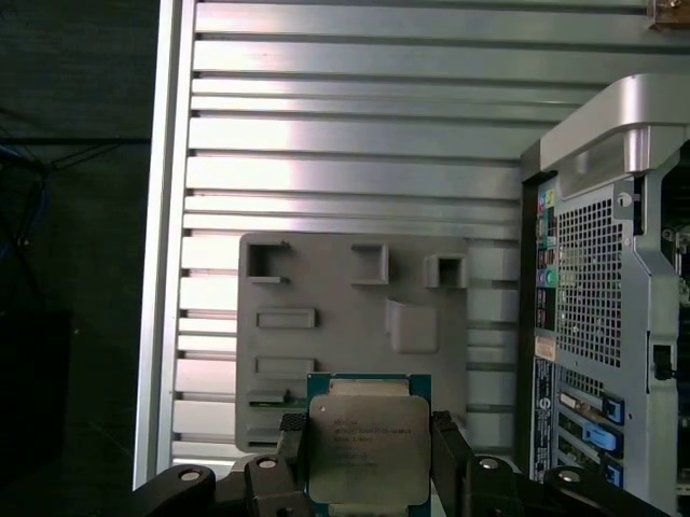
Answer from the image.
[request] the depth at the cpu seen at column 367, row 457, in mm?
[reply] 150 millimeters
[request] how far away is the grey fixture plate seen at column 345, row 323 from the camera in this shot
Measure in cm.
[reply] 40.7 centimeters
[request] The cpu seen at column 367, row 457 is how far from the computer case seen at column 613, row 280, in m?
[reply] 0.217 meters
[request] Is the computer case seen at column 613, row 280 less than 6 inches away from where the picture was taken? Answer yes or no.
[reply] no
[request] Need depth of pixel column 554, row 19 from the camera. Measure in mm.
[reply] 423 millimeters
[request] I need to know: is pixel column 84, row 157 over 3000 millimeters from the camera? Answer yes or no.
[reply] no
